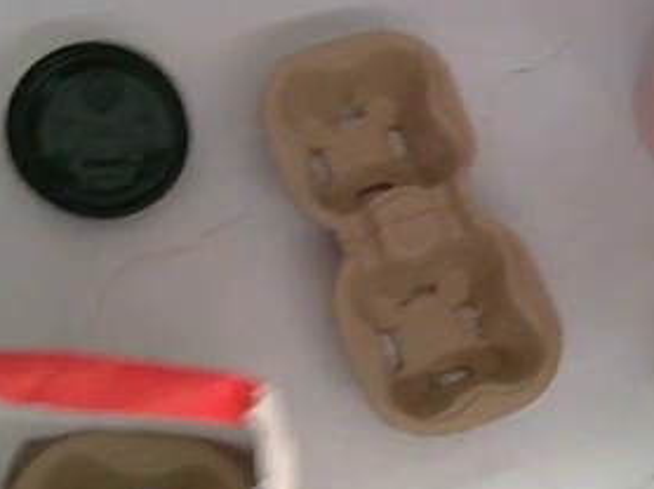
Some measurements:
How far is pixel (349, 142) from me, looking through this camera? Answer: roughly 0.519 m
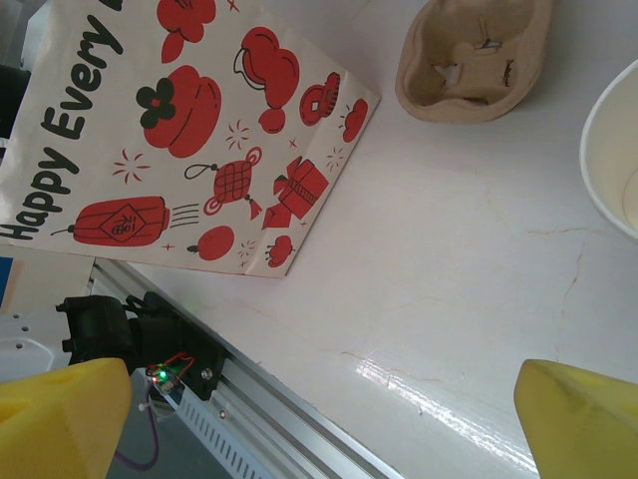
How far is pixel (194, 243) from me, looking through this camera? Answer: roughly 0.336 m
